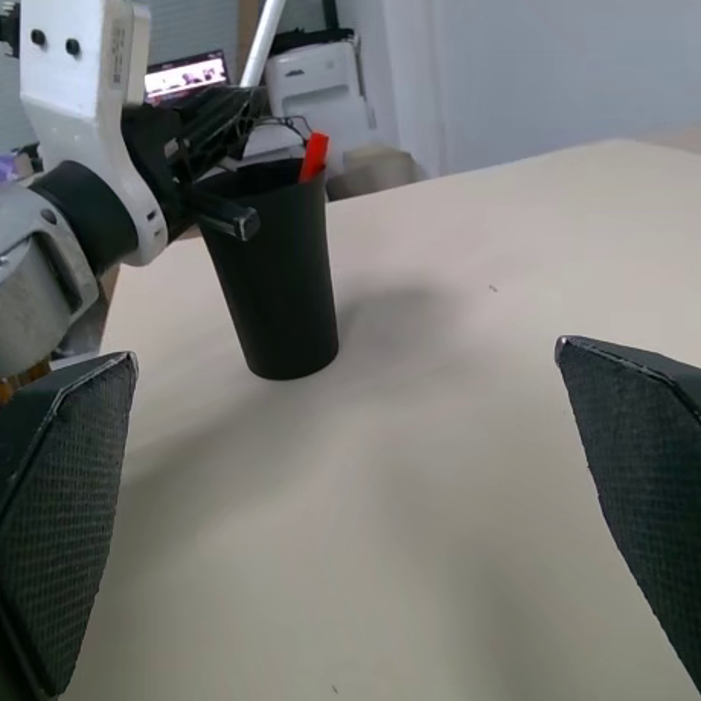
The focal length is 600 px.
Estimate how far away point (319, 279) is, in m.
0.33
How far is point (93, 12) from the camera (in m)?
0.20
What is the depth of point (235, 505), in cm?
26.6
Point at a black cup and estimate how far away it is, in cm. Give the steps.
Position in the image: (275, 275)
Edges: (218, 275), (330, 266)
Apparent size = sqrt((330 - 218)^2 + (275 - 266)^2) = 112 px
Actual size: about 6.3 cm
Depth = focal length * actual size / apparent size = 600 * 6.3 / 112 = 33.8 cm
